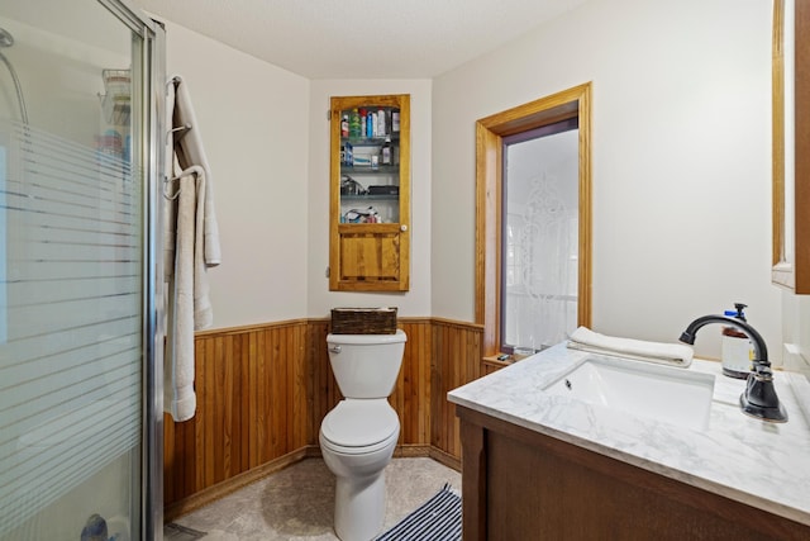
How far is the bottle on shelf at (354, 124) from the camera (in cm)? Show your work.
Endpoints: (355, 108), (355, 136)
Real size: about 18.2 cm
Size in the image = 136 - 108 = 28 px
Focal length: about 360 px
Depth = focal length * real size / size in the image = 360 * 18.2 / 28 = 234.0 cm
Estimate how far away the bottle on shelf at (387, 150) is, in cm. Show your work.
Endpoints: (388, 135), (386, 165)
Real size: about 19.2 cm
Size in the image = sqrt((388 - 386)^2 + (165 - 135)^2) = 30 px
Depth = focal length * real size / size in the image = 360 * 19.2 / 30 = 230.4 cm
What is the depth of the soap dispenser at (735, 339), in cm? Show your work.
Endpoints: (738, 302), (738, 379)
Real size: about 23.0 cm
Size in the image = 379 - 302 = 77 px
Depth = focal length * real size / size in the image = 360 * 23.0 / 77 = 107.5 cm
